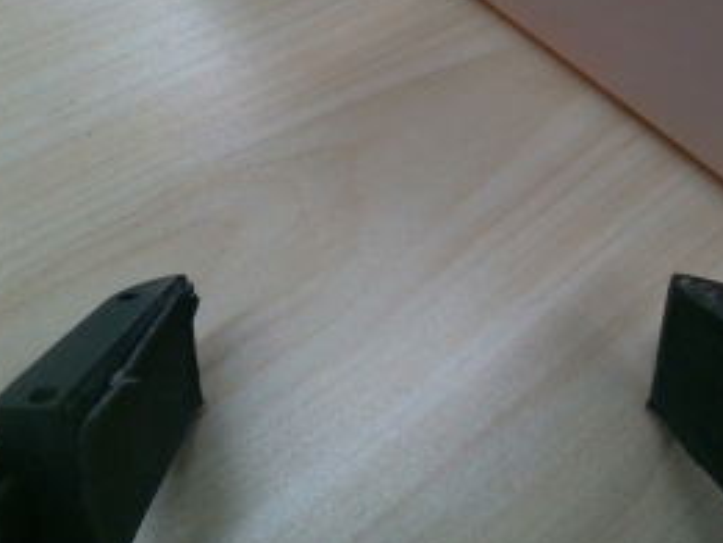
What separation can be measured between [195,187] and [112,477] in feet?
0.239

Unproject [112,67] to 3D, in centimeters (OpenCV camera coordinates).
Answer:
(-5.9, -4.8, 14.3)

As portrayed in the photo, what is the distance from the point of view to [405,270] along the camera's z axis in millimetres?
118

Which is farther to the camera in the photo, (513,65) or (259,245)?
(513,65)

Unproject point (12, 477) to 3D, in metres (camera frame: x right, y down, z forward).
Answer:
(-0.036, 0.021, 0.062)

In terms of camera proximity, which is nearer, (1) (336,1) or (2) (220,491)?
(2) (220,491)

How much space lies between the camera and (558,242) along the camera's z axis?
12.1 centimetres

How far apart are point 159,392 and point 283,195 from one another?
0.189ft

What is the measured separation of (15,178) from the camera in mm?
128

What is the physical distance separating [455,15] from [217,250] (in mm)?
87

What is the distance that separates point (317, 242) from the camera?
0.121 meters

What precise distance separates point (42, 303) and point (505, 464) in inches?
3.53

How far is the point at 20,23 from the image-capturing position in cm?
15.0

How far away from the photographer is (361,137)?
0.437ft

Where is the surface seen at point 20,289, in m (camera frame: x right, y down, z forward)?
(-0.065, 0.003, 0.115)

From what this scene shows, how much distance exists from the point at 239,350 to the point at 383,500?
0.036 meters

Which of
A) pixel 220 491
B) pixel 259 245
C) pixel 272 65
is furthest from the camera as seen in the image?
pixel 272 65

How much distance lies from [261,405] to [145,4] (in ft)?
0.362

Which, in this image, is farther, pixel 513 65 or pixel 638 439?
pixel 513 65

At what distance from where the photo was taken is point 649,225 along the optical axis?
12.3 centimetres

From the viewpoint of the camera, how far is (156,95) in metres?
0.139

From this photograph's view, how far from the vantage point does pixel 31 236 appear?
0.121 m

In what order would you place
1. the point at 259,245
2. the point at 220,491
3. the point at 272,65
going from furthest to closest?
the point at 272,65 → the point at 259,245 → the point at 220,491
